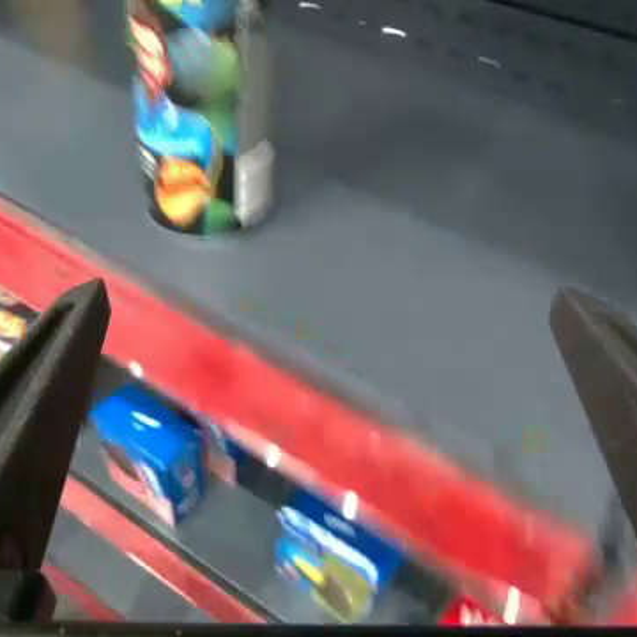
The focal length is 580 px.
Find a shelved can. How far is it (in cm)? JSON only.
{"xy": [202, 78], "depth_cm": 22.5}
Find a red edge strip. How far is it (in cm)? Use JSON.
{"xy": [211, 598], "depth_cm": 55.7}
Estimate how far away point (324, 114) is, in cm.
37.5
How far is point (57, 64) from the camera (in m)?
0.408
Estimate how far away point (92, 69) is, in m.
0.404
